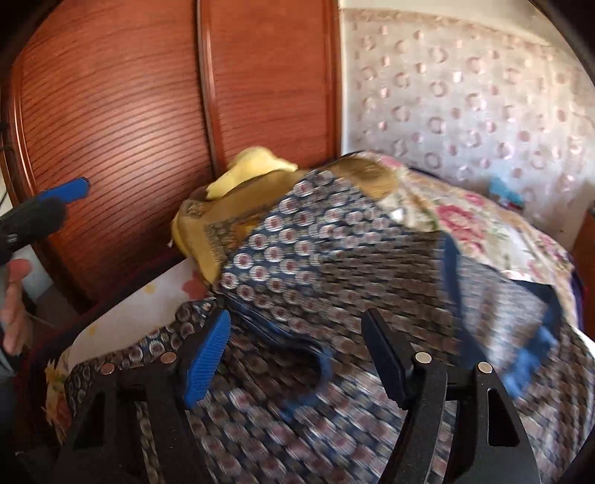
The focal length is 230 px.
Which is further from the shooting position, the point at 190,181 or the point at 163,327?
the point at 190,181

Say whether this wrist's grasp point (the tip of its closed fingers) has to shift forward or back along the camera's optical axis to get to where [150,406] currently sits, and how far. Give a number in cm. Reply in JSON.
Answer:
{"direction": "back", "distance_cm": 8.1}

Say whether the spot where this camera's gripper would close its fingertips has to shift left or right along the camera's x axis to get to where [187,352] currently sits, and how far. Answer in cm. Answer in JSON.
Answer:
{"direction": "left", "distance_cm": 4.3}

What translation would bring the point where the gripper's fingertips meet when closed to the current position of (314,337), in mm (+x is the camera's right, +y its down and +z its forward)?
(16, 47, 92)

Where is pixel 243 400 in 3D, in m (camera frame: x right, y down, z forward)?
(-0.047, 0.127, 0.169)

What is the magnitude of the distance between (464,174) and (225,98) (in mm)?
1681

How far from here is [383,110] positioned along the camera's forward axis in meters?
1.563

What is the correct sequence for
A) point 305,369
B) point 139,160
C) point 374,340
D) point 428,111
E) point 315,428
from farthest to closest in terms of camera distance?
point 428,111
point 139,160
point 305,369
point 315,428
point 374,340

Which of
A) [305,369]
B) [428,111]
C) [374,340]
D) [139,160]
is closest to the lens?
[374,340]

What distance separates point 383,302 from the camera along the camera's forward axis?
0.821ft

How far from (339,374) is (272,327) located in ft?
0.274

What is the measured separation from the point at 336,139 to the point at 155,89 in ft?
3.046

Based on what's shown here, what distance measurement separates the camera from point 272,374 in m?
0.193

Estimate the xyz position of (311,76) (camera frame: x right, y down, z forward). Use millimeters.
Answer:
(64, -825, 840)

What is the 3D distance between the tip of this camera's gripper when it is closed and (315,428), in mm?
105

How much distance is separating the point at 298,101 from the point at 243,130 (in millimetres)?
312

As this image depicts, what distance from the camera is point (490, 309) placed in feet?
0.700

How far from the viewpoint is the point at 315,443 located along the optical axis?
13.6cm

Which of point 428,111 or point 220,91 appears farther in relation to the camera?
point 428,111

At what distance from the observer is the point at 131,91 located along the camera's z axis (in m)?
0.438

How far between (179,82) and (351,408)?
90.8 cm

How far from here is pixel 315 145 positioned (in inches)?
41.34

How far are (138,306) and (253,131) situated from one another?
0.753 metres

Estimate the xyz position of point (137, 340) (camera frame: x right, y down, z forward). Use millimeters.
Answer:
(-201, 108, 224)

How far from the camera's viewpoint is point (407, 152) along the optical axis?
1.622m

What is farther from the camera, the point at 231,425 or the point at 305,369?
the point at 305,369

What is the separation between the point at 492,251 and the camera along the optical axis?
63.9cm
